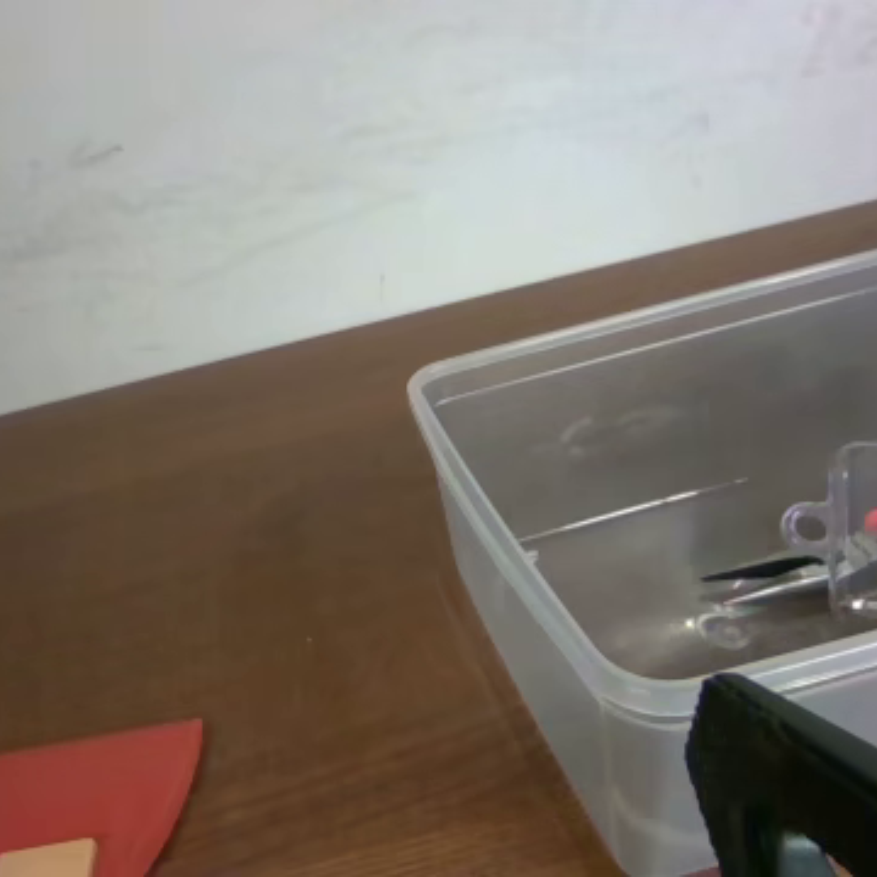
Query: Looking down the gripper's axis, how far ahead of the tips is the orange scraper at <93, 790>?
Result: ~13 centimeters
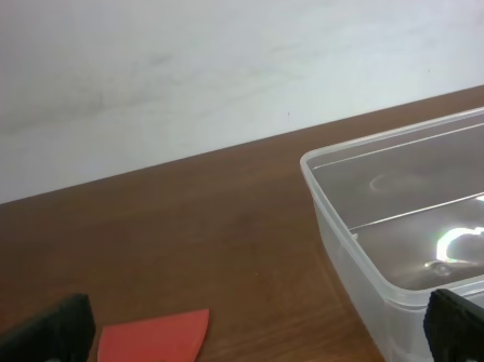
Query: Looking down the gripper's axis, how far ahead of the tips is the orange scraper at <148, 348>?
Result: ~13 centimeters
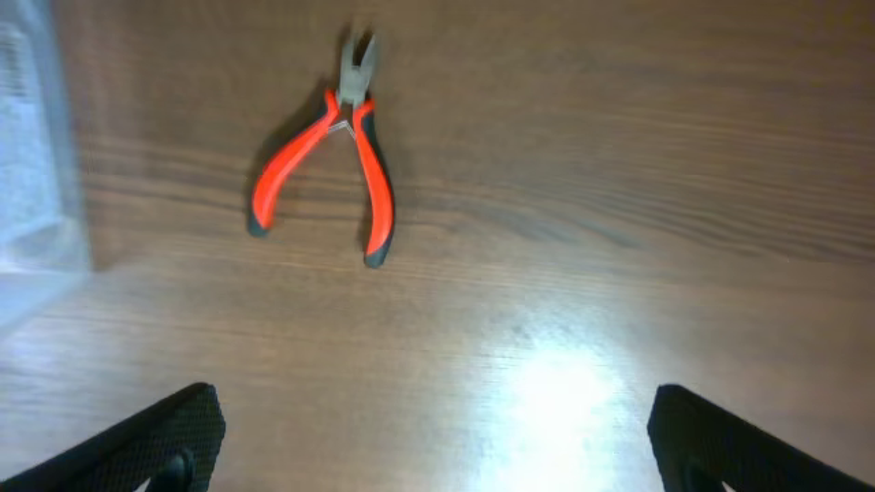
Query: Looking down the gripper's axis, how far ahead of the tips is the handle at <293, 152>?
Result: ~14 centimeters
